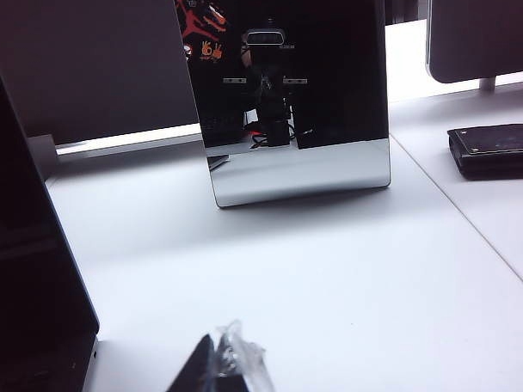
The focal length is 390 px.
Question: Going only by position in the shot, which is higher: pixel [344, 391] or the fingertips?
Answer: The fingertips

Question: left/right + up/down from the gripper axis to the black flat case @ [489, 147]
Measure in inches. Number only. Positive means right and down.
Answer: (10.2, 4.2)

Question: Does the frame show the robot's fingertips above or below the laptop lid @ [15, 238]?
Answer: Below

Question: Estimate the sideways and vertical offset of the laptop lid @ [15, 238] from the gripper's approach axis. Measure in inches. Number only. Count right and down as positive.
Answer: (-5.5, 2.8)

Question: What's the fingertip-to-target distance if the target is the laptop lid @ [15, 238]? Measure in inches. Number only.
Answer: 7.8

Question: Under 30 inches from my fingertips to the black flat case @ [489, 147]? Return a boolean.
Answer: True

